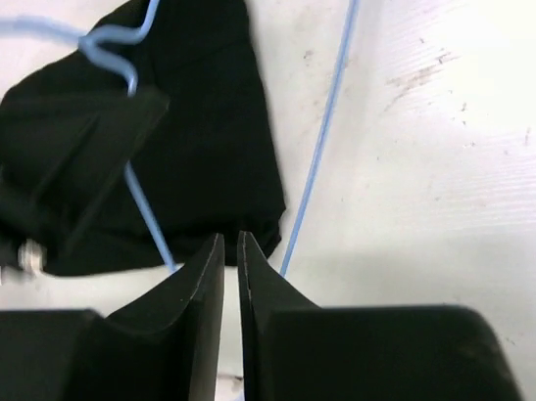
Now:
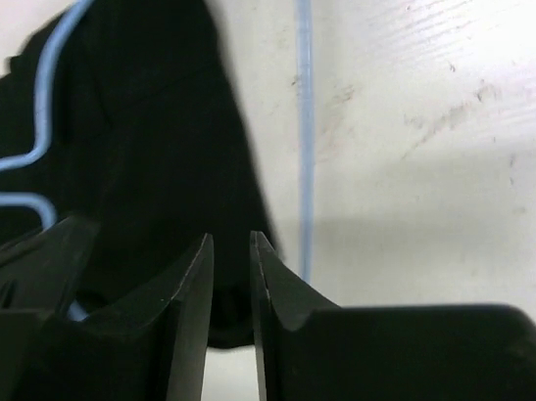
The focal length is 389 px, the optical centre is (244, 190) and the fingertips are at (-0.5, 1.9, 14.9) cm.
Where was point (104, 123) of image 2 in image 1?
[155, 85]
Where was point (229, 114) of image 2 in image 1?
[253, 81]
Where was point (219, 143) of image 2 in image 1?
[243, 101]
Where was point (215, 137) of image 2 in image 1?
[241, 96]
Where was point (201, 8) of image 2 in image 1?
out of view
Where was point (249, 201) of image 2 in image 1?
[264, 148]
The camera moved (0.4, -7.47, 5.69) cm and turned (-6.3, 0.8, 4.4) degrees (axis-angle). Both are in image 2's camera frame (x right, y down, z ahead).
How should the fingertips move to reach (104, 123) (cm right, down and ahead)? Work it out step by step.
Match in image 1: (155, 85)
Lens distortion: small
Corrected for the turn = (155, 85) rotated by (6.3, -0.8, -4.4) degrees = (136, 45)
Disparity in y = 45 - 123 = -78 px
Pixels from centre = 45 - 190 = -145 px
Depth = (focal length * move down - pixels from centre * move ahead) / disparity = (389 * (-7.47) - (-145) * 5.69) / (-78) = (-2905.83 - (-825.05)) / (-78) = -2080.78 / (-78) = 26.7 cm
Right of the camera = (x - centre x) * depth / focal length = (104 - 244) * 26.7 / 389 = -9.6 cm
Down from the camera = (y - centre y) * depth / focal length = (123 - 190) * 26.7 / 389 = -4.6 cm
Offset = (right, down, depth) - fingertips = (-9.6, -4.6, 26.7) - (-0.5, 1.9, 14.9) = (-9.1, -6.5, 11.8) cm
Is that point where the fingertips would close? no
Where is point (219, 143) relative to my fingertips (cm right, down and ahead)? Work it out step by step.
Match in image 1: (243, 101)
Lens distortion: small
Corrected for the turn = (243, 101) rotated by (6.3, -0.8, -4.4) degrees = (229, 55)
Disparity in y = 55 - 143 = -88 px
Pixels from centre = 55 - 190 = -135 px
Depth = (focal length * move down - pixels from centre * move ahead) / disparity = (389 * (-7.47) - (-135) * 5.69) / (-88) = (-2905.83 - (-768.15)) / (-88) = -2137.68 / (-88) = 24.3 cm
Right of the camera = (x - centre x) * depth / focal length = (219 - 244) * 24.3 / 389 = -1.6 cm
Down from the camera = (y - centre y) * depth / focal length = (143 - 190) * 24.3 / 389 = -2.9 cm
Offset = (right, down, depth) - fingertips = (-1.6, -2.9, 24.3) - (-0.5, 1.9, 14.9) = (-1.1, -4.8, 9.4) cm
Is that point where the fingertips would close? no
